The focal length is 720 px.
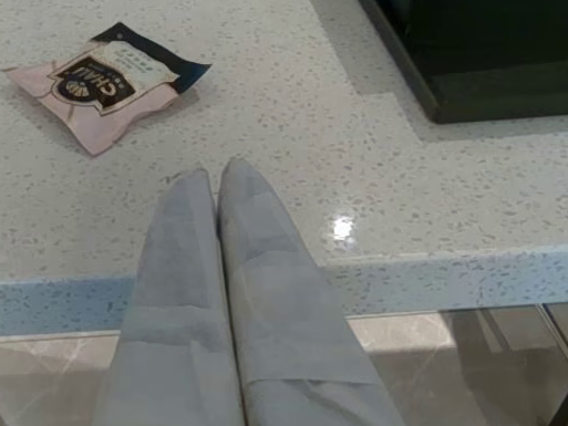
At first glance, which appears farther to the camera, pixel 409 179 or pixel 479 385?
pixel 479 385

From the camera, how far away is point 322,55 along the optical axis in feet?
1.45

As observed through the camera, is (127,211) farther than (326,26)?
No

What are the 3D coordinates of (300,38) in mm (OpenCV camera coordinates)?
(8, -108, 454)

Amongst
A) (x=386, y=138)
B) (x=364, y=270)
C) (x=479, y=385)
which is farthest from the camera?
(x=479, y=385)

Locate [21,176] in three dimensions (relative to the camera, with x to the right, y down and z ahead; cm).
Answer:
(-12.7, -1.8, 33.2)

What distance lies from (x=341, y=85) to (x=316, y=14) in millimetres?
79

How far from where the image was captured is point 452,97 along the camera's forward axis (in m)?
0.39

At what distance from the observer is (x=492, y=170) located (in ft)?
1.24

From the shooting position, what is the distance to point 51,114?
37.1 centimetres

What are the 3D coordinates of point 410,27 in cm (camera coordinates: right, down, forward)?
(6.9, -10.6, 43.2)

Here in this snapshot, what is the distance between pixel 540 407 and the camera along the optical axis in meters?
1.32

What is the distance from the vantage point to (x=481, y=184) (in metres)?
0.37

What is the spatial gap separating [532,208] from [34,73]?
263mm

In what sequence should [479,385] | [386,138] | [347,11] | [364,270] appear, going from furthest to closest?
1. [479,385]
2. [347,11]
3. [386,138]
4. [364,270]

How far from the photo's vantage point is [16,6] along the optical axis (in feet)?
1.48

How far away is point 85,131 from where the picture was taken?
35.4cm

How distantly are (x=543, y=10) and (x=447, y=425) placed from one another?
0.97m

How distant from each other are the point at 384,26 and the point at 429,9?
2.9 cm

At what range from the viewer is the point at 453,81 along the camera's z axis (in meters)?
0.43

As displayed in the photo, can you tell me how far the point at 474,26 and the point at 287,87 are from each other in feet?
0.38
